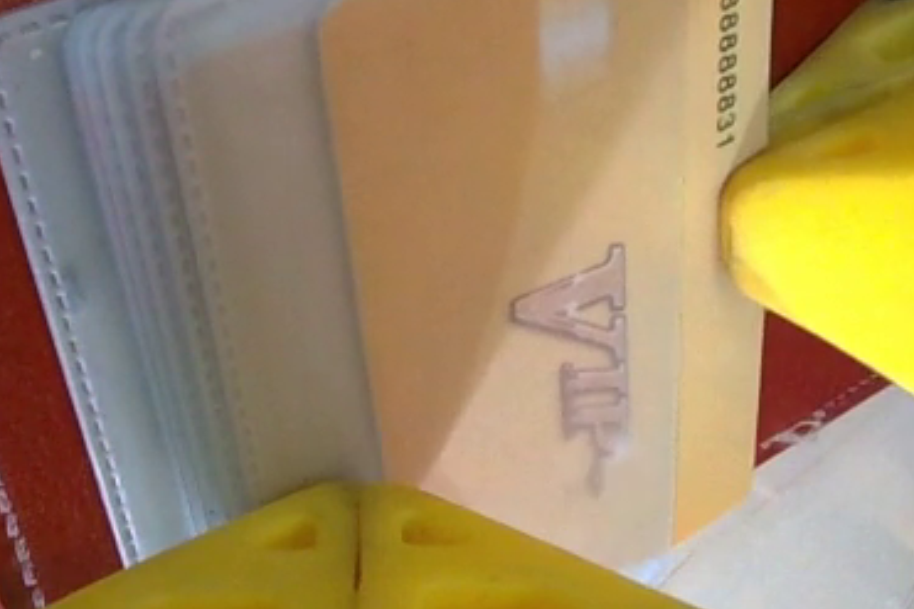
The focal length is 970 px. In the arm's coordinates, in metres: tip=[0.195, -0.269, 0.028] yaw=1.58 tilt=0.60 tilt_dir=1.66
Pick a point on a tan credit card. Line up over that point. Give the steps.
Tan credit card: at (548, 99)
Where the gripper would land: (293, 465)
Gap right in the picture: about 0.021 m
Gap up in the picture: about 0.040 m
Picture right, in the arm's axes = (cos(yaw), sin(yaw)) = (cos(1.58), sin(1.58)) = (-0.009, 1.000)
Picture up, in the arm's axes = (-sin(yaw), cos(yaw)) = (-1.000, -0.009)
Move = gap right * picture right + gap up * picture up = 0.021 * (-0.009, 1.000) + 0.040 * (-1.000, -0.009) = (-0.040, 0.021) m
Goal = tip + move = (0.195, -0.269) + (-0.040, 0.021) = (0.155, -0.248) m
Distance to move = sqrt((-0.040)^2 + 0.021^2) = 0.045 m
Lined up already (within 0.02 m)? 0.045 >= 0.02, so no
